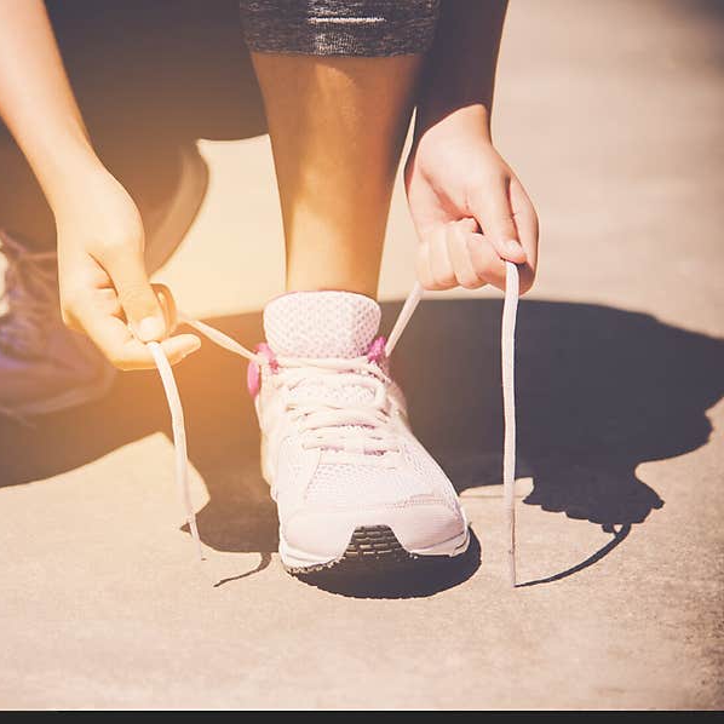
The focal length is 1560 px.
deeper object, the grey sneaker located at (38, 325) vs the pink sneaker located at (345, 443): the grey sneaker
